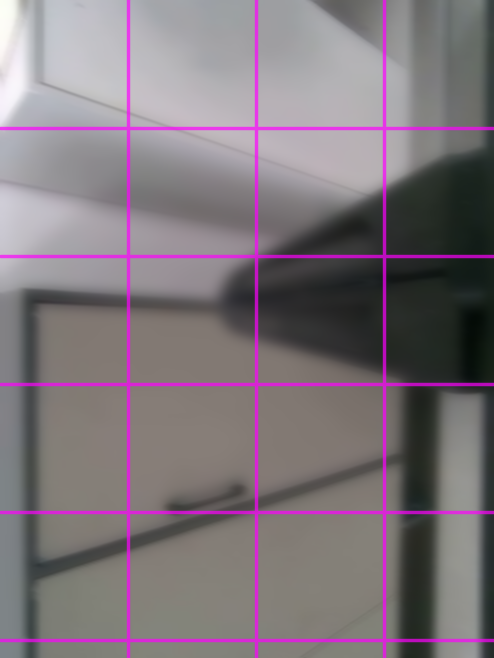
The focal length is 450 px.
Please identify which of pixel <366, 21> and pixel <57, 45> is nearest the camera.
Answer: Pixel <57, 45>, it seems.
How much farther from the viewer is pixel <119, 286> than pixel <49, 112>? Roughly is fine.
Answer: About 24 cm further away.
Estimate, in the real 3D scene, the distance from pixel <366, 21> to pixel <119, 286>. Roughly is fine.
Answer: About 54 cm, straight-line.
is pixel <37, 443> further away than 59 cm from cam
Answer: No.
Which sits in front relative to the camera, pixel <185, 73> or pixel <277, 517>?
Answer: Pretty sure it's pixel <185, 73>.
